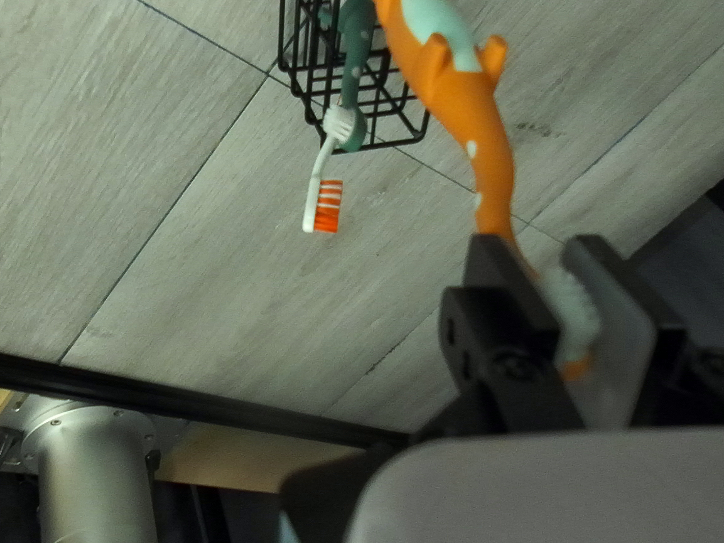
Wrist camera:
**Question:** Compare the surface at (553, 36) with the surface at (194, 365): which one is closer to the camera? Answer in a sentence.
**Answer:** Of the surface at (553, 36) and the surface at (194, 365), the one in front from the camera's view is the surface at (553, 36).

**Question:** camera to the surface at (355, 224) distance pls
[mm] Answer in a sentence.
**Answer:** Along the camera's viewing axis, the surface at (355, 224) is 555mm out.

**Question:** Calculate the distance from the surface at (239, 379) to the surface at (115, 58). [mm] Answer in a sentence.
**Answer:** In the real scene, the surface at (239, 379) and the surface at (115, 58) are separated by 354mm, point to point.

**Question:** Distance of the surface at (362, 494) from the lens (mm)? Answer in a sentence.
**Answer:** The range from the camera to the surface at (362, 494) is 83mm.

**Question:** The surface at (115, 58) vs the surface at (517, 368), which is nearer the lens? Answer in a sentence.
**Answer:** From the camera's viewpoint, the closer of the surface at (115, 58) and the surface at (517, 368) is the surface at (517, 368).

